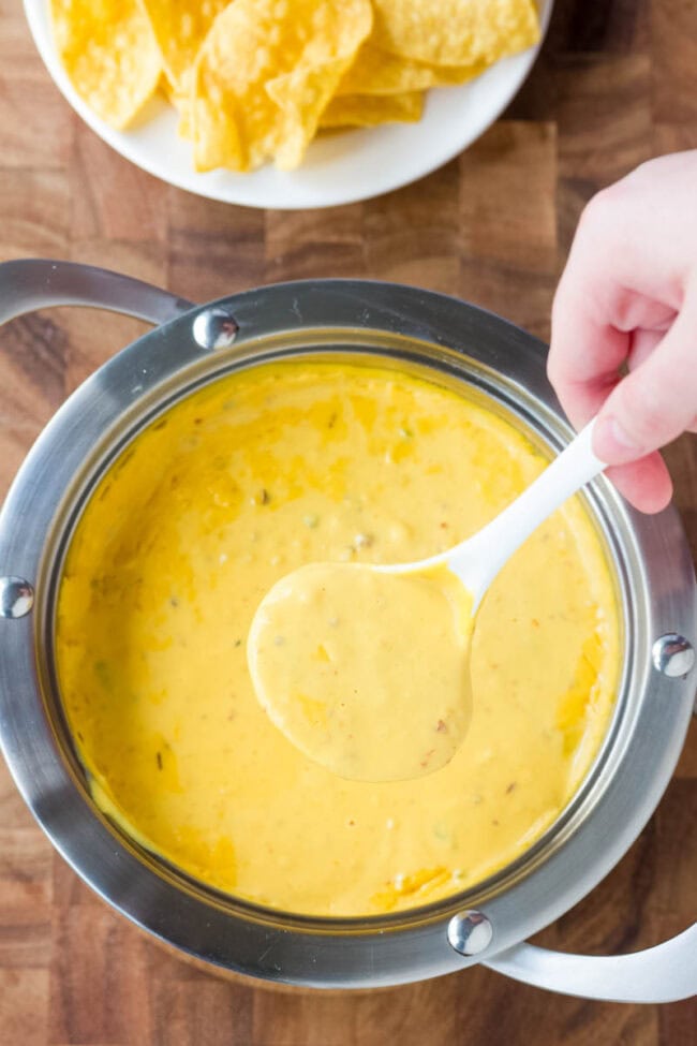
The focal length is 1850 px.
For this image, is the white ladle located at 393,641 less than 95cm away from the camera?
yes
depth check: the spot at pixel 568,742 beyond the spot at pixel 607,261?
yes
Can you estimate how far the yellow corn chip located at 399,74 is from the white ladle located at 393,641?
19.4cm
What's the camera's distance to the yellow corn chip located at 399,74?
62.2cm
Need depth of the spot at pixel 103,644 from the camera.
61.5cm
